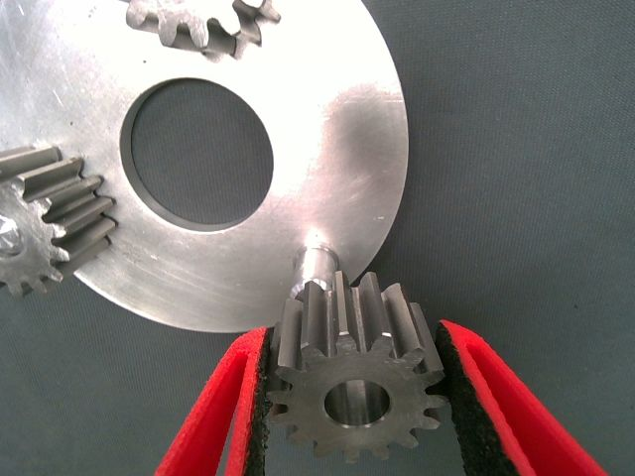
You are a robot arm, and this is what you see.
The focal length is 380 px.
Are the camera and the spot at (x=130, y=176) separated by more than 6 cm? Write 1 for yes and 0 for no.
1
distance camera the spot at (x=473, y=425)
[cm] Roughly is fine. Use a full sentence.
Seen from the camera, the spot at (x=473, y=425) lies at a depth of 7 cm.
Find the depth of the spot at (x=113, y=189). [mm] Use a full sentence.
From where the picture was taken, the spot at (x=113, y=189) is about 129 mm away.
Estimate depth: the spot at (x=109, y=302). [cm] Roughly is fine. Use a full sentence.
In camera coordinates, the spot at (x=109, y=302) has a depth of 16 cm.
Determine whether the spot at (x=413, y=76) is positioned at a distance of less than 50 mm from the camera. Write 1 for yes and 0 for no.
0
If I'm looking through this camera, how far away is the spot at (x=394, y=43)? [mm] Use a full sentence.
Looking through the camera, the spot at (x=394, y=43) is about 115 mm away.
